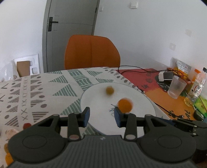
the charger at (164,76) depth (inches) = 20
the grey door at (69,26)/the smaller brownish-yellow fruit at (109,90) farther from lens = grey door
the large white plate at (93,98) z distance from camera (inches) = 10
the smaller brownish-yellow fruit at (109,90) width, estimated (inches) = 1
